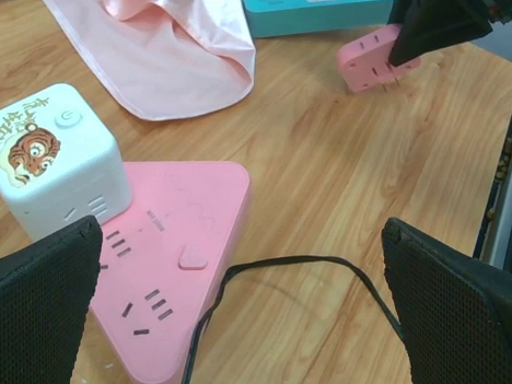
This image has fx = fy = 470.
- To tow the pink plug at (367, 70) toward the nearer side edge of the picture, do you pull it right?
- Yes.
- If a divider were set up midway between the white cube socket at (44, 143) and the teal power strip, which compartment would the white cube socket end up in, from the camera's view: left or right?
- Left.
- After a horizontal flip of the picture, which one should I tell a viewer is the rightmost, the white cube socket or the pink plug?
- The white cube socket.
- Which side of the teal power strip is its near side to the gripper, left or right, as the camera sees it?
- Left.
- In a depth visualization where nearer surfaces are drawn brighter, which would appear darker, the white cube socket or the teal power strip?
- The teal power strip.
